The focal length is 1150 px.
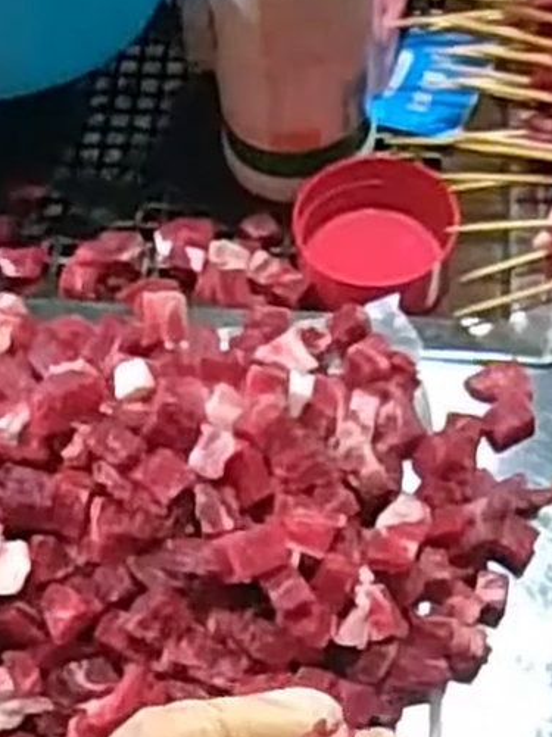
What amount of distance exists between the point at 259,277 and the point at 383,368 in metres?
0.084

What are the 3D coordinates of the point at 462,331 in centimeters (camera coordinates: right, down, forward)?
(7.4, -1.3, 45.9)

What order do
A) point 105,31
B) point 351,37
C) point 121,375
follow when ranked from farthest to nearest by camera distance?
point 105,31, point 351,37, point 121,375

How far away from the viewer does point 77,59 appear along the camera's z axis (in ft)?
1.723

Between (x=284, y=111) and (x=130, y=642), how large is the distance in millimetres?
230

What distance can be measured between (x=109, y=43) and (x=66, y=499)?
10.19 inches

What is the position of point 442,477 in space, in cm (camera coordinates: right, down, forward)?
(5.8, 3.8, 39.7)

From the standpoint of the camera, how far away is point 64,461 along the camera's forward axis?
1.137ft

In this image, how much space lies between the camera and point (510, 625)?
389 mm

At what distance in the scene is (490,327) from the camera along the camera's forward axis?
1.502 feet

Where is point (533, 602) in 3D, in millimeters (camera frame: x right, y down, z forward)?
(90, 81, 393)

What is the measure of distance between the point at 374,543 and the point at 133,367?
0.094 meters

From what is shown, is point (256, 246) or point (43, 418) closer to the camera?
point (43, 418)

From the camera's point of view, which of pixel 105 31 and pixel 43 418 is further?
pixel 105 31

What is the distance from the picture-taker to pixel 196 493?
0.340 meters

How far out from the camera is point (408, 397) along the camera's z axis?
1.362 feet

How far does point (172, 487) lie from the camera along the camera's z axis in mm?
333

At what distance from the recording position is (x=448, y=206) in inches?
18.96

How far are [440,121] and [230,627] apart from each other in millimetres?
284

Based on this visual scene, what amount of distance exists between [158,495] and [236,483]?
26mm

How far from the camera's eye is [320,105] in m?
0.471

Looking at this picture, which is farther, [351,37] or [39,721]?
[351,37]

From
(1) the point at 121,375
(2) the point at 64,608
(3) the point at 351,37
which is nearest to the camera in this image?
(2) the point at 64,608
